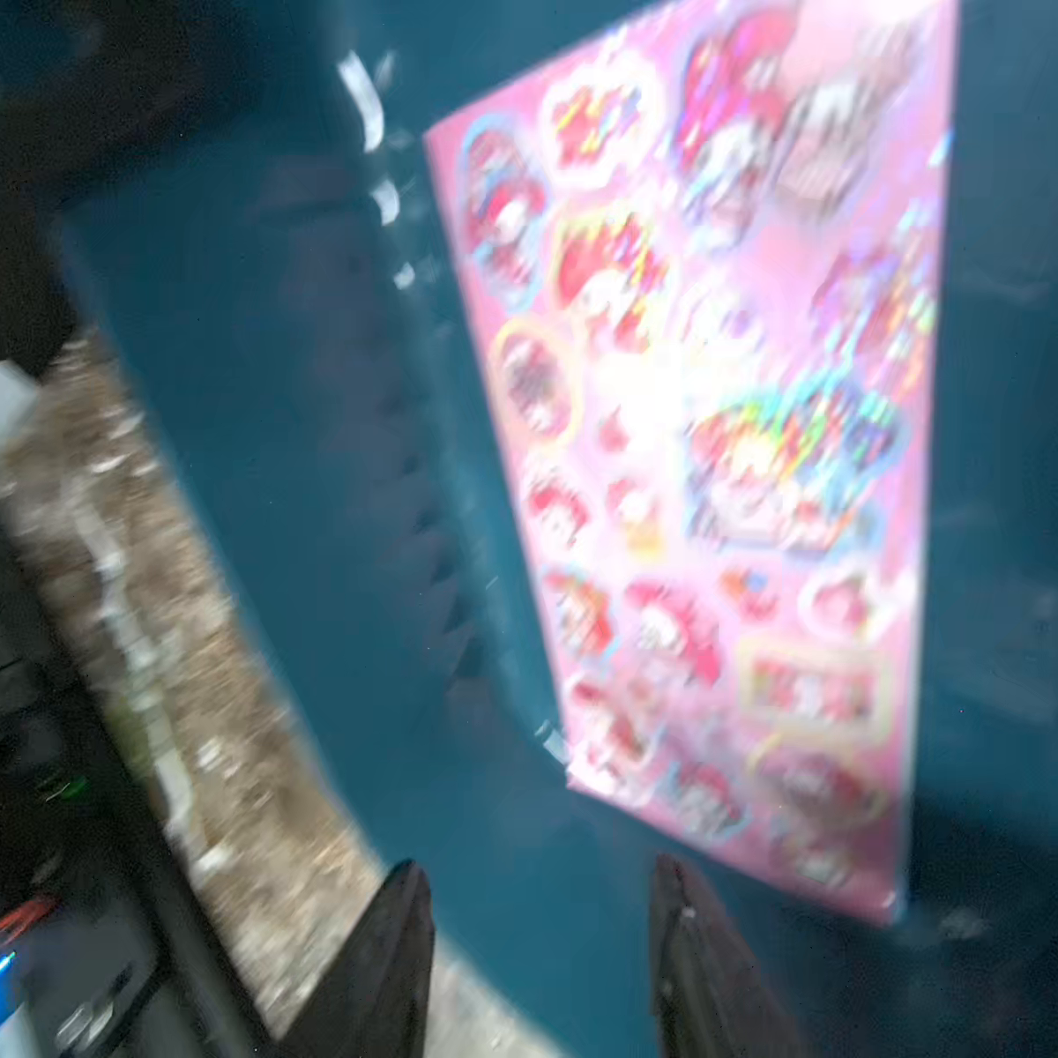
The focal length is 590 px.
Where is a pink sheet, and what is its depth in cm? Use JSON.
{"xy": [692, 189], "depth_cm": 10.3}
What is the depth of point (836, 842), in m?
0.132
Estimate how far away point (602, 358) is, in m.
0.124
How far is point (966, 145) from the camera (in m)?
0.083
